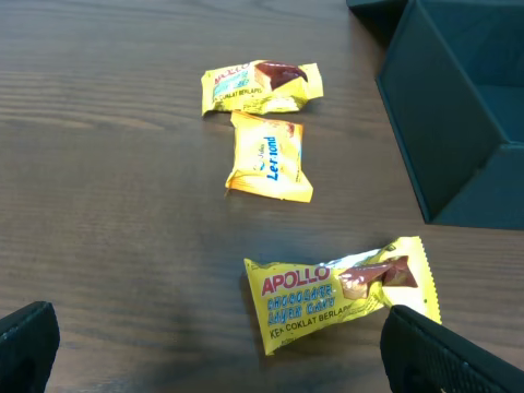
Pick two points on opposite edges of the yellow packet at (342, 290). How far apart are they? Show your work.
Physical span ~ 9.6 cm
Edge pixels: (256, 307), (430, 274)
Apparent span = sqrt((430 - 256)**2 + (307 - 274)**2) = 177 px
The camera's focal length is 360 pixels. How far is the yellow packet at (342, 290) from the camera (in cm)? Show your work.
Distance from the camera = focal length * physical span / apparent span = 360 * 9.6 / 177 = 19.5 cm
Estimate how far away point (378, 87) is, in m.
0.348
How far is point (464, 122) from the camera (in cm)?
21.8
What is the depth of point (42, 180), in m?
0.269
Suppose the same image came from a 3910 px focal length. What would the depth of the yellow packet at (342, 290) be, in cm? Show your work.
Distance from the camera = focal length * physical span / apparent span = 3910 * 9.6 / 177 = 212.1 cm
